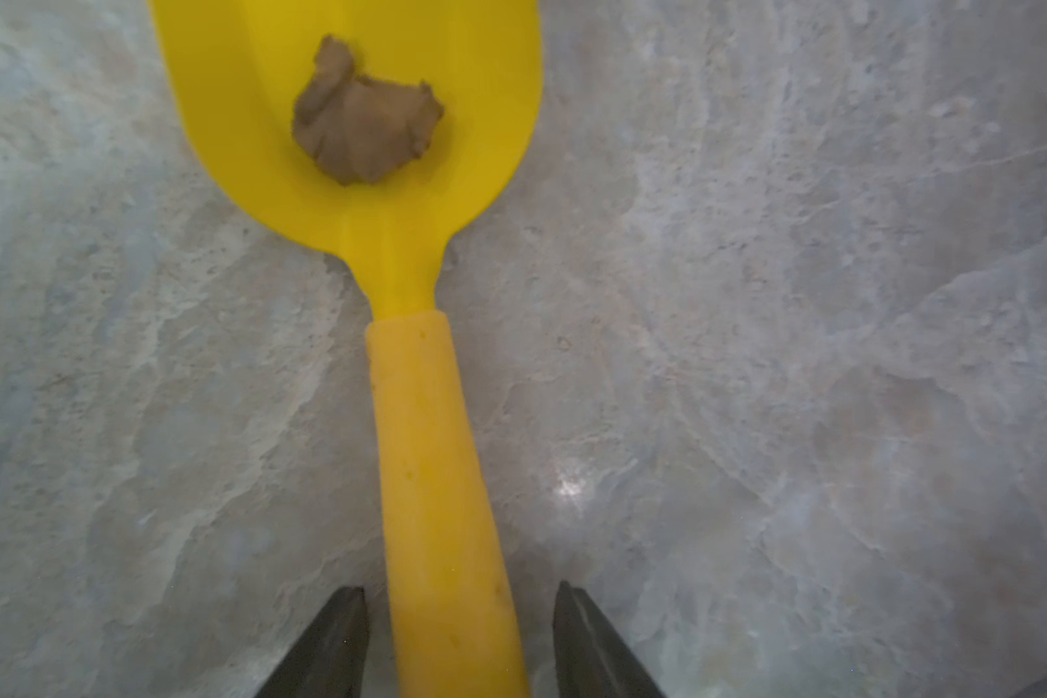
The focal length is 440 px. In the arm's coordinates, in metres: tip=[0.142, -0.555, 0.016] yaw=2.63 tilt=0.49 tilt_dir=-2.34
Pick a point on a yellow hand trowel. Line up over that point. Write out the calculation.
Yellow hand trowel: pixel (436, 14)
Going straight down, the gripper lands at: (461, 604)
Offset right in the image ≈ -0.005 m
Offset up in the image ≈ 0.112 m
Image right, in the arm's axes = (cos(yaw), sin(yaw)) = (cos(2.63), sin(2.63)) = (-0.872, 0.490)
Image up, in the arm's axes = (-sin(yaw), cos(yaw)) = (-0.490, -0.872)
Move = offset right × image right + offset up × image up = -0.005 × (-0.872, 0.490) + 0.112 × (-0.490, -0.872) = (-0.051, -0.100) m
New position = tip + move = (0.142, -0.555) + (-0.051, -0.100) = (0.091, -0.655) m
Length of the move = √((-0.051)² + (-0.100)²) = 0.112 m
Already lined up (within 0.02 m)? 0.112 ≥ 0.02, so no
